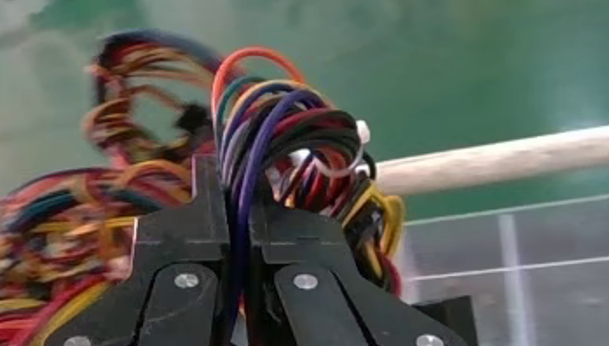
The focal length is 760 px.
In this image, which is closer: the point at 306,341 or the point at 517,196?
I'd say the point at 306,341.
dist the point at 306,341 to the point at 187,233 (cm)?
That's roughly 3.7 cm.
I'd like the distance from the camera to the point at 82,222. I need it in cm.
Around 32.4 cm.
